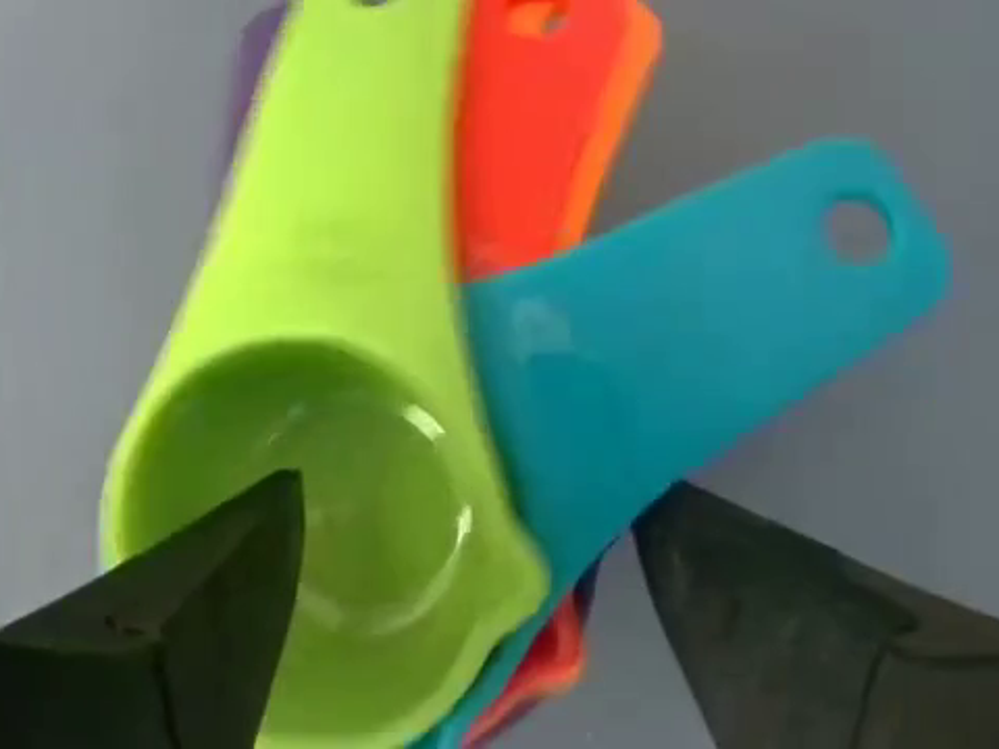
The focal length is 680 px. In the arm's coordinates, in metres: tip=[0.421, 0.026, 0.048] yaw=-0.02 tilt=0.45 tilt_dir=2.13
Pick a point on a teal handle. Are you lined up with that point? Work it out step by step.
Teal handle: at (660, 336)
Going straight down, the gripper lands at: (472, 499)
Error right in the picture ≈ 0.029 m
Error up in the picture ≈ 0.027 m
Picture right, in the arm's axes = (cos(yaw), sin(yaw)) = (cos(-0.02), sin(-0.02)) = (1.000, -0.020)
Picture up, in the arm's axes = (-sin(yaw), cos(yaw)) = (0.020, 1.000)
Move = error right × picture right + error up × picture up = 0.029 × (1.000, -0.020) + 0.027 × (0.020, 1.000) = (0.030, 0.026) m
Target = tip + move = (0.421, 0.026) + (0.030, 0.026) = (0.451, 0.052) m
Length of the move = √(0.030² + 0.026²) = 0.040 m
Lined up (within 0.02 m)? 0.040 ≥ 0.02, so no
